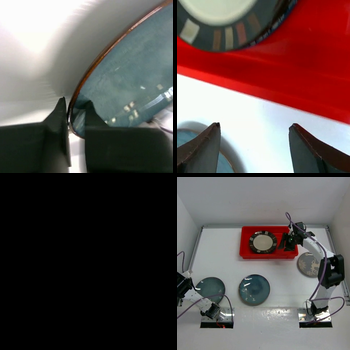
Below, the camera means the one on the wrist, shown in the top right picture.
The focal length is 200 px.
Going 200mm along the direction the fingers point: short of the red bin at [337, 63] still? Return a boolean.
False

Which direction and how far sideways to align the fingertips with the red bin at [337, 63] (mm)? Reply in plain English.
To line the gripper up with the red bin at [337, 63], it needs to move 96mm to the right.

